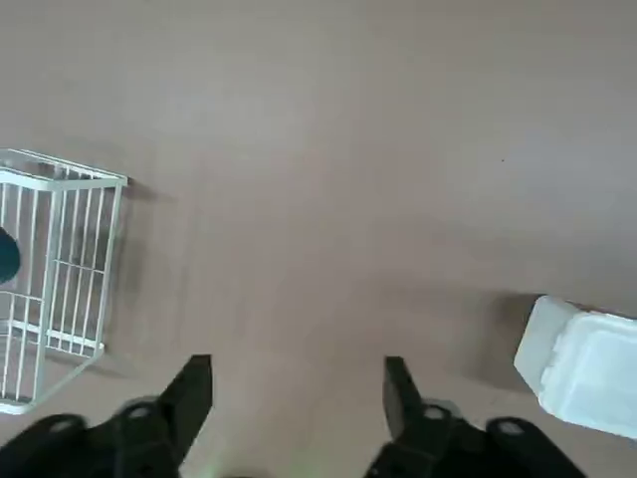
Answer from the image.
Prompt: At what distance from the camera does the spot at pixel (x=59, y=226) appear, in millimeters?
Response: 618 millimeters.

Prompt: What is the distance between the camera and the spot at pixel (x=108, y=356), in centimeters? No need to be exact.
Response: 68 centimeters.

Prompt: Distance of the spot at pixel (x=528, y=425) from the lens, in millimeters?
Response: 94 millimeters.

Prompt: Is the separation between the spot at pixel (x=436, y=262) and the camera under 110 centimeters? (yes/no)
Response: Yes.

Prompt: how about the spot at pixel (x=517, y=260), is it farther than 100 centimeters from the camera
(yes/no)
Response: No.

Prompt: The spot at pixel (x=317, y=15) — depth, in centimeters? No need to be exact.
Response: 55 centimeters.

